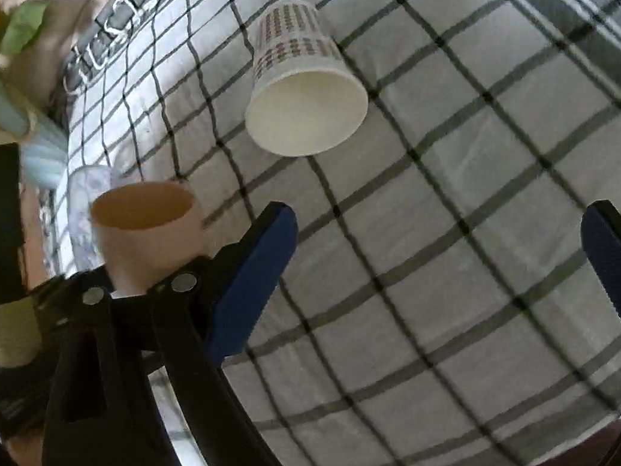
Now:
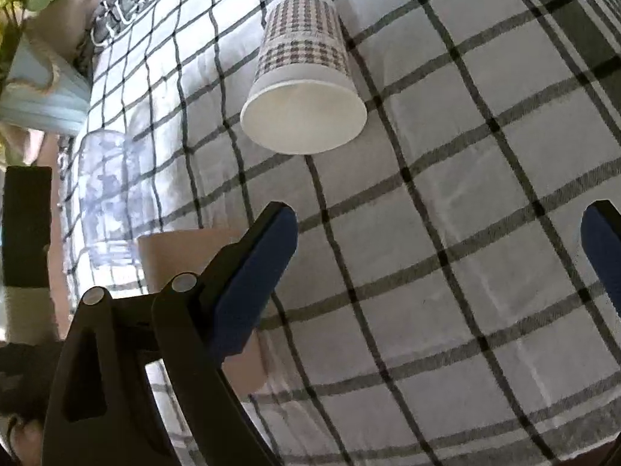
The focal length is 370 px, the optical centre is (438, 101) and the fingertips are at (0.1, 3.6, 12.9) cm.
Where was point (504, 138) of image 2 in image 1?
[499, 106]
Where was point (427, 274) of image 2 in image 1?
[451, 245]
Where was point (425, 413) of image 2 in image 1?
[478, 391]
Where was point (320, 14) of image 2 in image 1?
[310, 17]
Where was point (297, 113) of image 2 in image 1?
[300, 107]
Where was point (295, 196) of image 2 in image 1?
[301, 198]
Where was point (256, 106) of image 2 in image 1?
[260, 103]
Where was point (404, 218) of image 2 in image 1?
[419, 196]
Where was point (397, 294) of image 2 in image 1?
[424, 271]
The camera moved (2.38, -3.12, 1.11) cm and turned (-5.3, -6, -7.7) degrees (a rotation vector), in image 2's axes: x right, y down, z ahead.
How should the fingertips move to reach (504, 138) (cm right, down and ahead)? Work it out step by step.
In image 1: (499, 106)
Lens distortion: small
Corrected for the turn = (499, 106) rotated by (5.3, 6, 7.7) degrees = (541, 83)
Shift in y = 83 − 138 = -55 px
Pixels from centre = 83 − 101 = -18 px
Depth = (focal length × move down − pixels from centre × move ahead) ÷ shift = (370 × (-3.12) − (-18) × 1.11) ÷ (-55) = (-1154.4 − (-19.98)) ÷ (-55) = -1134.42 ÷ (-55) = 20.6 cm
Right of the camera = (x − centre x) × depth ÷ focal length = (504 − 438) × 20.6 ÷ 370 = 3.7 cm
Down from the camera = (y − centre y) × depth ÷ focal length = (138 − 101) × 20.6 ÷ 370 = 2.1 cm
Offset = (right, down, depth) − fingertips = (3.7, 2.1, 20.6) − (0.1, 3.6, 12.9) = (3.6, -1.5, 7.7) cm
If I closed now, would that point be between the fingertips? no
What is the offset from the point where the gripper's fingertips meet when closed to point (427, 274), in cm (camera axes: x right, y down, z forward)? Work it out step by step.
In image 1: (451, 245)
Lens distortion: too large to triangulate
Depth by eye ≈ 18.4 cm
Right of the camera ≈ -0.6 cm
Down from the camera ≈ 9.3 cm
Offset = (right, down, depth) − fingertips = (-0.6, 9.3, 18.4) − (0.1, 3.6, 12.9) = (-0.7, 5.7, 5.5) cm
If I closed now, would that point be between the fingertips? no
